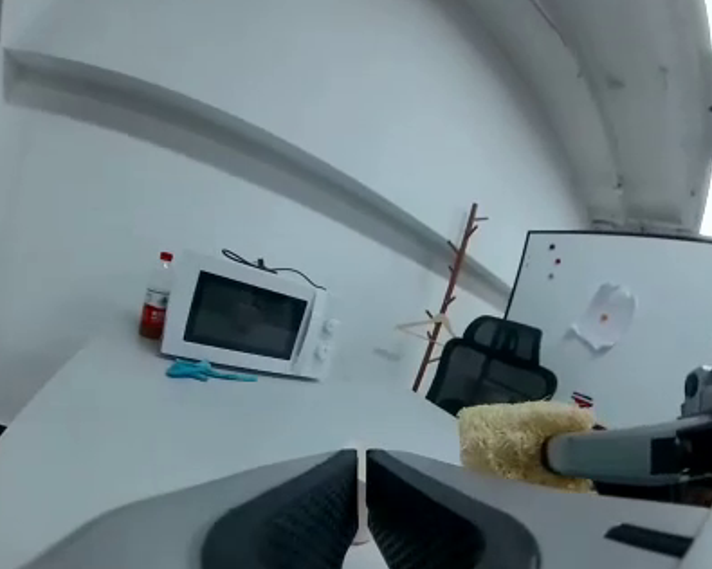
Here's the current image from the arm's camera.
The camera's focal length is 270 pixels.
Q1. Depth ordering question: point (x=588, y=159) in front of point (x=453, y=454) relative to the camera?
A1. no

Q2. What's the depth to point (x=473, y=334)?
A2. 113.2cm

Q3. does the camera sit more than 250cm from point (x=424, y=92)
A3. no

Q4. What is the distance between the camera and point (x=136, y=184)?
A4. 78.8cm

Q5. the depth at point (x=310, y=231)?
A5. 116.8cm

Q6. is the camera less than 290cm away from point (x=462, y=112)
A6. yes

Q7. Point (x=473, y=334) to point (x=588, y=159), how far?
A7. 251.1cm

